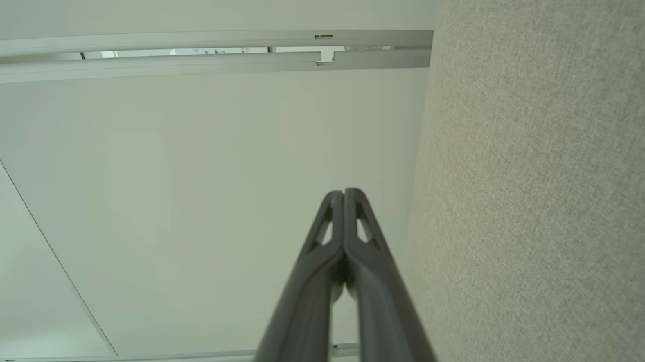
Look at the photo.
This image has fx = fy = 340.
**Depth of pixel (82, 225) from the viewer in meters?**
0.899 meters

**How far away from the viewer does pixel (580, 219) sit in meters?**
0.164 meters

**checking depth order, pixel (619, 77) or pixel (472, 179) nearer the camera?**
pixel (619, 77)

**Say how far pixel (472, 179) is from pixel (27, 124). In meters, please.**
0.921 meters

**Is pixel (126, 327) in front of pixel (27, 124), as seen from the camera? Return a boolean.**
false

